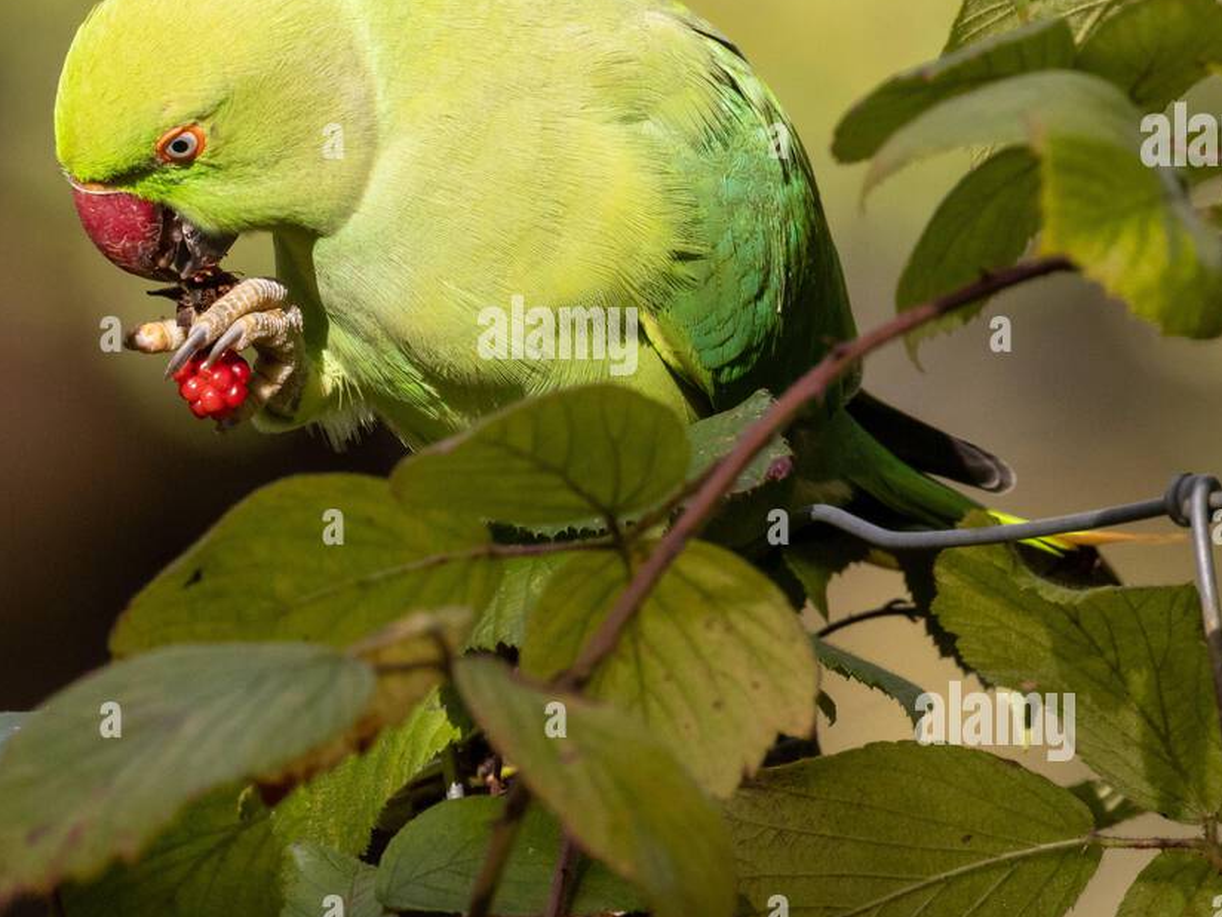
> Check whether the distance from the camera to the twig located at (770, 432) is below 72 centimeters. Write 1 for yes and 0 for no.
1
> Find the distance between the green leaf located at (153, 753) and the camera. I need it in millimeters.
approximately 333 millimeters
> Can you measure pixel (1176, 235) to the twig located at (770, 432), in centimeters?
approximately 6.3 centimeters
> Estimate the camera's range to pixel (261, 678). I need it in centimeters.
approximately 33.7 centimeters
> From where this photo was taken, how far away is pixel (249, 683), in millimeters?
approximately 336 millimeters
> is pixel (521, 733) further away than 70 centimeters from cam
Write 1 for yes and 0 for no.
0
